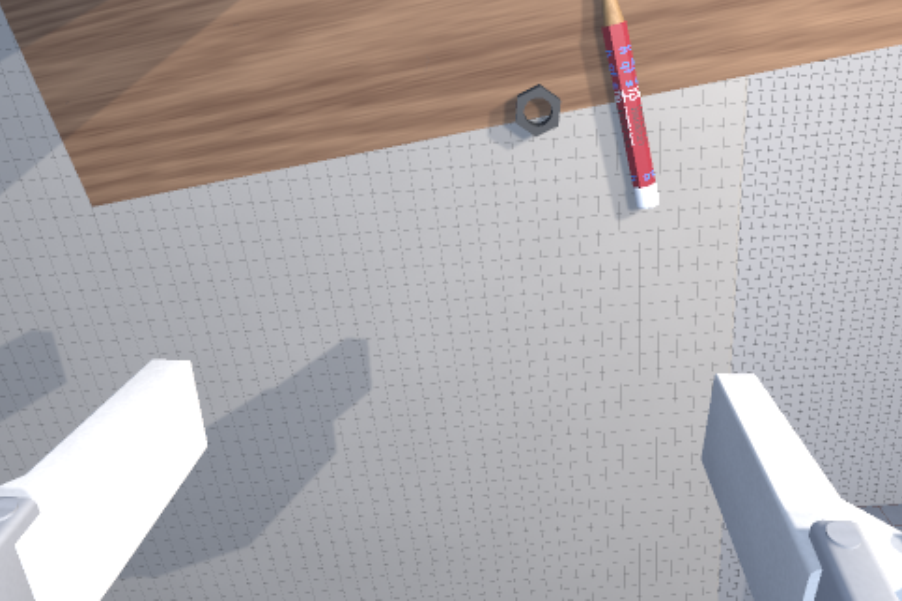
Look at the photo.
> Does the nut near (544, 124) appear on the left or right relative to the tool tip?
right
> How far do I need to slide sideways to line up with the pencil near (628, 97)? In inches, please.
right: 2.4 inches
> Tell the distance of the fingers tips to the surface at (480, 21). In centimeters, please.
about 20.1 centimeters
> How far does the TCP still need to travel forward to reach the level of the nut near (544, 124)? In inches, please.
about 7.1 inches
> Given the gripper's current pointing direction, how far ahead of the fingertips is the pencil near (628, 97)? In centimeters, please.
about 17.9 centimeters
